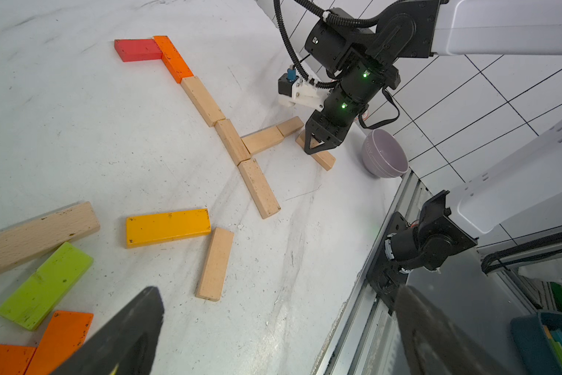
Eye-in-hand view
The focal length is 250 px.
How big is the sideways gap from the hand to the yellow block at pixel (167,227), and which way? Tell me briefly. Answer: From here, 12.0 cm to the left.
How far left/right must the TCP travel to sit in line with the green block at pixel (46,285)? Tell me briefly. Answer: 19.5 cm to the left.
Where along the depth axis is the green block at pixel (46,285), counting from the camera? Tell me briefly. Answer: Somewhere near 21.3 cm.
Project the fingertip-to-yellow block at pixel (167,227) vector onto the approach axis: how long is it? Tell me briefly. Answer: 15.6 cm along the approach axis.
